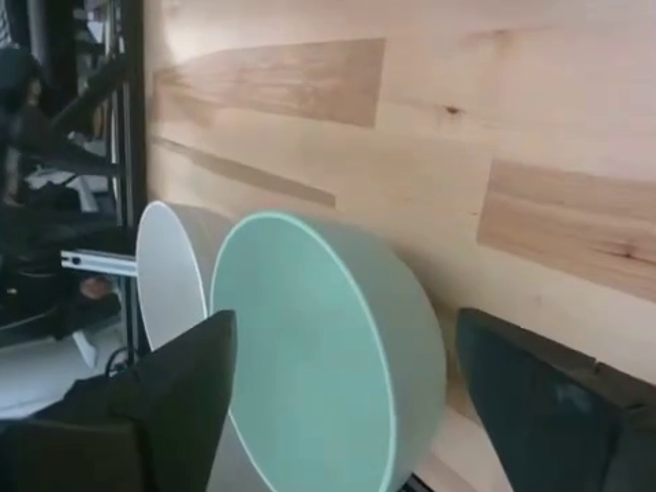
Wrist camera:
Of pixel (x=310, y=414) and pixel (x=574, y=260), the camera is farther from pixel (x=310, y=414).
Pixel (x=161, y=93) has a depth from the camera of 19.3 in.
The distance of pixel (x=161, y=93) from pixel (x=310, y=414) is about 15.8 in.
